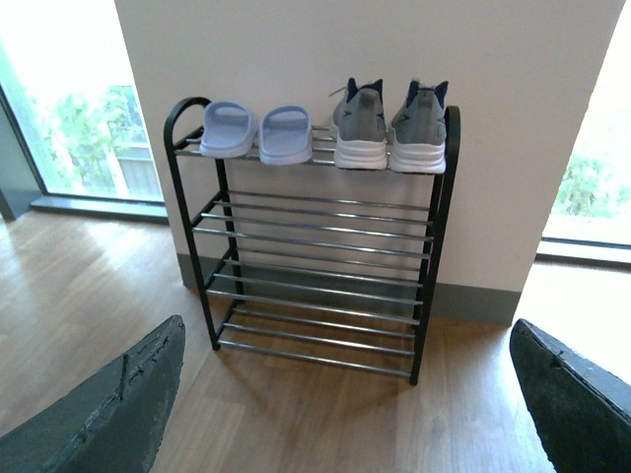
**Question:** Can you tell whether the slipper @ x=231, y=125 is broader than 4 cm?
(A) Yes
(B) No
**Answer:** A

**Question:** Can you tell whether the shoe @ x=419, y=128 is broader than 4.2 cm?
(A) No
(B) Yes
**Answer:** B

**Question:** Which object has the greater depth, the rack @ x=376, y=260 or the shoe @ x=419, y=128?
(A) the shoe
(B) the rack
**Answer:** B

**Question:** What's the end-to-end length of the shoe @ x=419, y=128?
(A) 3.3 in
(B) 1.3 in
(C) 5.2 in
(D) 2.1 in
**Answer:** C

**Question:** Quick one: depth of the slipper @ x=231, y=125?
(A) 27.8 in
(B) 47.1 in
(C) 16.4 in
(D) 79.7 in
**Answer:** A

